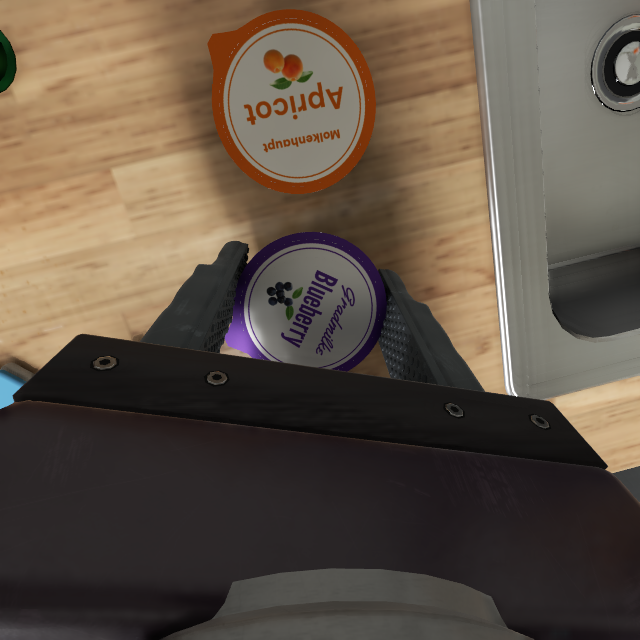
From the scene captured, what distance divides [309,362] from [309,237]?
0.057m

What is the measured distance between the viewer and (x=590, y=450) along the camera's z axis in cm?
7.3

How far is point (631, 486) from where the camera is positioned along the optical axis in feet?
4.372

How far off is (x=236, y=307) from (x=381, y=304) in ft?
0.212

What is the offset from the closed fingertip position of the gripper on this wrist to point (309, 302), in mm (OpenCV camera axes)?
(0, 15, -31)

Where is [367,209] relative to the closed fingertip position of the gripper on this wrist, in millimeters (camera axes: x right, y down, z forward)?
(36, -49, 39)

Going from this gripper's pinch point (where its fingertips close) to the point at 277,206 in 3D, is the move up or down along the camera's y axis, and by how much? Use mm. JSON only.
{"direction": "up", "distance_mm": 49}

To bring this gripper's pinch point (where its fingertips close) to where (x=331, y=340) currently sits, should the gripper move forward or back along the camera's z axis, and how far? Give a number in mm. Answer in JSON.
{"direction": "back", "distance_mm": 26}

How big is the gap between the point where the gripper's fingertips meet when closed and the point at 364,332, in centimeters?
4.6

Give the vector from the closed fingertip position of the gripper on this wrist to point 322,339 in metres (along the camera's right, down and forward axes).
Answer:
(0.006, 0.032, -0.026)

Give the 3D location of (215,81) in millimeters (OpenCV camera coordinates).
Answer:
(-42, -97, 140)

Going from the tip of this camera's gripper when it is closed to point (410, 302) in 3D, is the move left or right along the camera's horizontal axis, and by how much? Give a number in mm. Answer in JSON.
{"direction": "right", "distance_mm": 44}

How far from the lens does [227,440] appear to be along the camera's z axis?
0.055 metres

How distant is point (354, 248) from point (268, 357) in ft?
0.204

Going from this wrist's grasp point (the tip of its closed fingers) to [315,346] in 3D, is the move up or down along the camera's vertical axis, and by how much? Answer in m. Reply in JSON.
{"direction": "down", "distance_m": 0.035}

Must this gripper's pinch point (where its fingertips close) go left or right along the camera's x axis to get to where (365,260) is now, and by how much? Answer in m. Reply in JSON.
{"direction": "right", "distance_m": 0.025}

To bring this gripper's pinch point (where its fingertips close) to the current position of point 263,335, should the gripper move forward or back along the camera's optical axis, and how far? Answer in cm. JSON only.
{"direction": "back", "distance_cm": 3.0}

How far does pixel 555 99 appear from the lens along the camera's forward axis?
1.233 feet

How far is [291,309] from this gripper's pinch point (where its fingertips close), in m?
0.037

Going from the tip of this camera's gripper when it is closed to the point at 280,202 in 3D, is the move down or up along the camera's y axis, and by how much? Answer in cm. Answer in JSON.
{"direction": "up", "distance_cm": 5.1}
